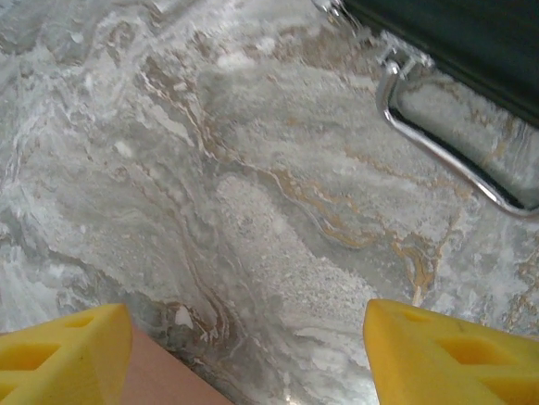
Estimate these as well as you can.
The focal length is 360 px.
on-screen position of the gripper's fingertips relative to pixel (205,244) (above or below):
below
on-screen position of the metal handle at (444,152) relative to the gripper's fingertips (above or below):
above
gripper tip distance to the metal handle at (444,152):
151 mm
